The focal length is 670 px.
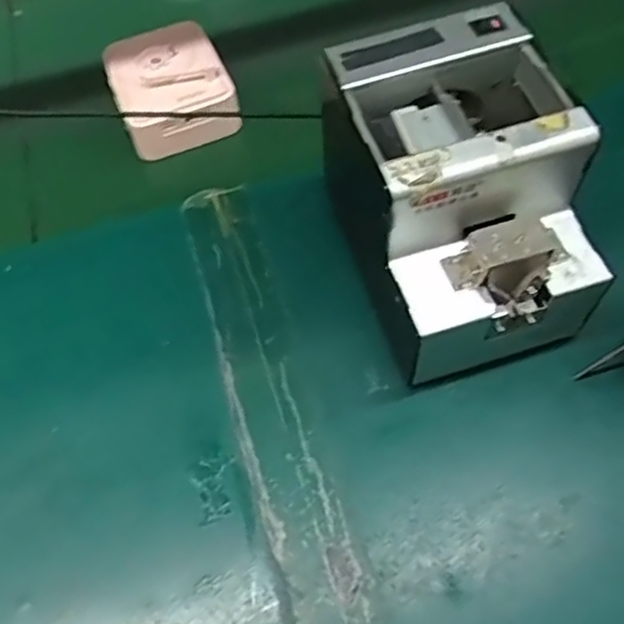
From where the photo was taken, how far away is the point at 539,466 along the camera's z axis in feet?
1.407

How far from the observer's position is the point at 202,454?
44.7 cm

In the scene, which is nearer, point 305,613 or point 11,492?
point 305,613

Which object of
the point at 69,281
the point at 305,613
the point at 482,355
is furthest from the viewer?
the point at 69,281

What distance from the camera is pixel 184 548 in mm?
416

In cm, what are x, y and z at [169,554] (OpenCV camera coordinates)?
(-8.7, 14.9, 41.4)

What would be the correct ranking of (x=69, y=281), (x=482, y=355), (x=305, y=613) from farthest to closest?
1. (x=69, y=281)
2. (x=482, y=355)
3. (x=305, y=613)

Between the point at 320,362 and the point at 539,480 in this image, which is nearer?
the point at 539,480

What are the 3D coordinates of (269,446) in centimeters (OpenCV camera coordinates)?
(-2.8, 8.9, 44.6)

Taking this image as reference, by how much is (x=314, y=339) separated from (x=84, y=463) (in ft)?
0.579

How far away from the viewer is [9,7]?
28.74 inches

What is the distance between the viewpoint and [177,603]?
401 mm

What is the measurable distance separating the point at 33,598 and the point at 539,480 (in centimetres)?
31.9

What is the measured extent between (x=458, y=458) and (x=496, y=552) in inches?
2.32

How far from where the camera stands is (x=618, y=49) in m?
0.773

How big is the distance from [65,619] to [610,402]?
1.202 feet

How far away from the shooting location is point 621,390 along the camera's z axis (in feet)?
1.488

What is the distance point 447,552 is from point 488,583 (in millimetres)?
28

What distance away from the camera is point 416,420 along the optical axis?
17.71 inches

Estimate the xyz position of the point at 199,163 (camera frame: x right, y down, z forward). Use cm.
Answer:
(-10.1, -13.3, 60.0)

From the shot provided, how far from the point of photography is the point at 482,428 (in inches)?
17.51

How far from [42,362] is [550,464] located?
35.8 cm
